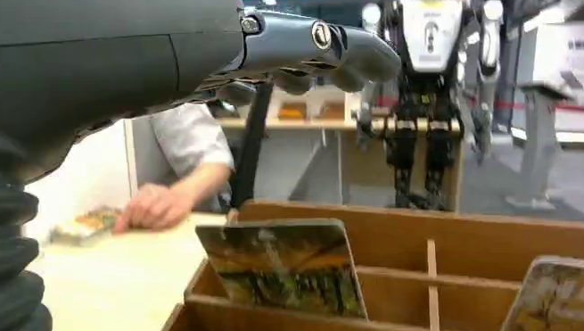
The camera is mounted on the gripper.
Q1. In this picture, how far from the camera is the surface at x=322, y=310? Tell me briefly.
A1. 13.4 cm or so.

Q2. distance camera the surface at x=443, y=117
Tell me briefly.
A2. About 186.2 cm.

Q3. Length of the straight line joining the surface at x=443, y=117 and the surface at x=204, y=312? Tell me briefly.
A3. Somewhere around 190.0 cm.

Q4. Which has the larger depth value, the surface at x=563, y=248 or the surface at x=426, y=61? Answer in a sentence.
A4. The surface at x=426, y=61 is the farther one.

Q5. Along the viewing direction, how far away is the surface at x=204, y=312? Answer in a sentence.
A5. It's roughly 14.3 cm from the lens.

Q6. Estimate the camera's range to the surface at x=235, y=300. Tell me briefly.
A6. 14.3 cm, roughly.

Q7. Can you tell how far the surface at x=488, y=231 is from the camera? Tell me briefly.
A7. Approximately 15.5 cm.

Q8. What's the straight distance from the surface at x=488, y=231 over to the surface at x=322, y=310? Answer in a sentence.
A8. That's roughly 7.6 cm.

